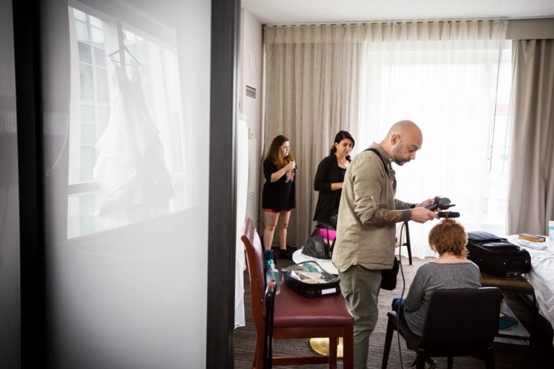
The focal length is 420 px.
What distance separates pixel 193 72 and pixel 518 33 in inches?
168

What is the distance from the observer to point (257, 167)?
4.84m

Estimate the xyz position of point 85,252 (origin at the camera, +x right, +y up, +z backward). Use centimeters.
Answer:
(-65, -23, -142)

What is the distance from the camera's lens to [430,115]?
456 cm

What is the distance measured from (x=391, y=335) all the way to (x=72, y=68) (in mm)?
1965

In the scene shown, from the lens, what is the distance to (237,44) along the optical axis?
1246 mm

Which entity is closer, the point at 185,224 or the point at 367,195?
the point at 185,224

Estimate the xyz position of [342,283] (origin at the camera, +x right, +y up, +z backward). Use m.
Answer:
(0.32, -0.49, -2.06)

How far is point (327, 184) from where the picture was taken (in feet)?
13.1

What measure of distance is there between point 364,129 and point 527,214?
197 centimetres

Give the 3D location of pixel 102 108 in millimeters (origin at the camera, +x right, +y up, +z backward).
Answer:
(-559, 244, -1346)

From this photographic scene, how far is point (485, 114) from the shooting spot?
174 inches

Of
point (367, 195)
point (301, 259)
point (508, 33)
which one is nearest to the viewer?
point (367, 195)

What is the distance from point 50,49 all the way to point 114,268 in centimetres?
75

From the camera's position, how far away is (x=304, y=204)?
16.1 feet

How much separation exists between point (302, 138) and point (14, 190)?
12.0 ft

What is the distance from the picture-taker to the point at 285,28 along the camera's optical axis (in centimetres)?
477

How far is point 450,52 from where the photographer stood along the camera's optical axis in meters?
4.46

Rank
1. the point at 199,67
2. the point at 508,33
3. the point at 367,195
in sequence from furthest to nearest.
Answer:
the point at 508,33 → the point at 367,195 → the point at 199,67

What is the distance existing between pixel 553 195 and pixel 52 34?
4721mm

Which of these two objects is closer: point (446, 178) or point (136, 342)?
point (136, 342)

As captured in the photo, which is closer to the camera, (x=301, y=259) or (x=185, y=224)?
(x=185, y=224)

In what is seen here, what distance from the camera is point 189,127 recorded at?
4.23 feet
